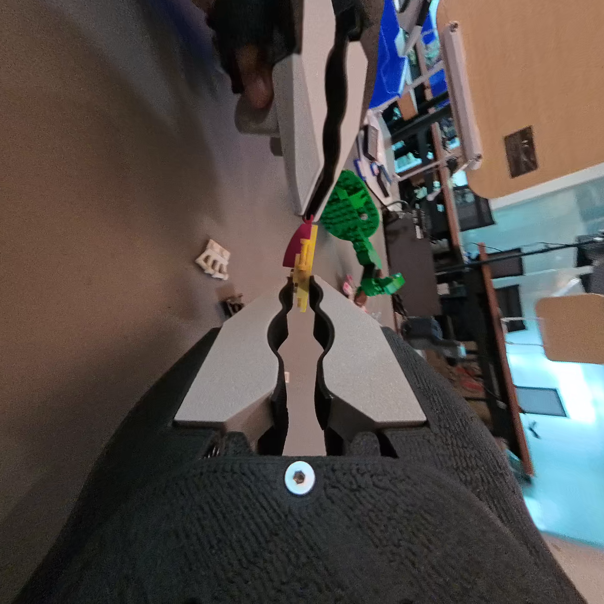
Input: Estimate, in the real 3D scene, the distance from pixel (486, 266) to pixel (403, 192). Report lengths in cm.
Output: They're about 107.8 cm apart.
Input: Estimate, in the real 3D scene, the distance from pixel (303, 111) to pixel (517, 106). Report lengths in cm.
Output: They're about 50.4 cm apart.
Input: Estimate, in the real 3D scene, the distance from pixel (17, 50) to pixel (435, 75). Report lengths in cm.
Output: They're about 256.1 cm apart.
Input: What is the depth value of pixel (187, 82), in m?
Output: 0.171 m or so.
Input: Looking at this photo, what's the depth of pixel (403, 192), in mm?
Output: Around 2190 mm.
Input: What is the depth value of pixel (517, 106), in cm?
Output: Roughly 40.6 cm.
